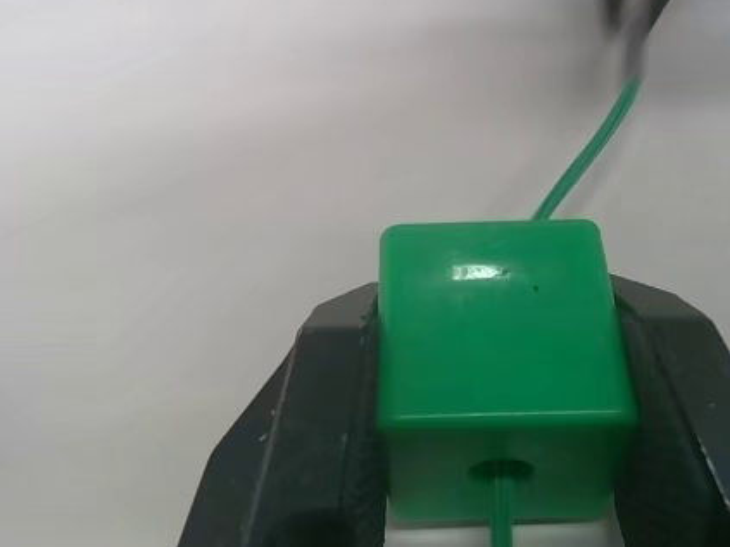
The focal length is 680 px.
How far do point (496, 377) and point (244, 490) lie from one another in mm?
28

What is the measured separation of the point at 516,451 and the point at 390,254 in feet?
0.093

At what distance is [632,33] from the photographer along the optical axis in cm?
12.8

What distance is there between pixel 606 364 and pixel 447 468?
0.073 feet

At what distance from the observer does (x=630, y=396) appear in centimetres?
7.1

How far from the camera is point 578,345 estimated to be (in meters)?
0.074

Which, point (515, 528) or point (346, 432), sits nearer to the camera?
point (346, 432)

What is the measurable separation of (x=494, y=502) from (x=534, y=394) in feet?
0.060

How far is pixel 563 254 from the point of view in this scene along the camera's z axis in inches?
3.26

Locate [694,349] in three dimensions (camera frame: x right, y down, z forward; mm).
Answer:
(34, 8, 68)

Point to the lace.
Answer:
[578,169]

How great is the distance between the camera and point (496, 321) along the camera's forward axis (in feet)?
0.254

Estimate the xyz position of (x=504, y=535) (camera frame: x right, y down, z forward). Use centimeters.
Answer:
(1.7, 3.1, 8.2)

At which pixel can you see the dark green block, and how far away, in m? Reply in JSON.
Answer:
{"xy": [506, 344], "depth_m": 0.075}

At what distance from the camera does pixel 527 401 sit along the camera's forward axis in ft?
0.234

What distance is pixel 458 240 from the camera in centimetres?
8.6

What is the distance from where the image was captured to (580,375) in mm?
72
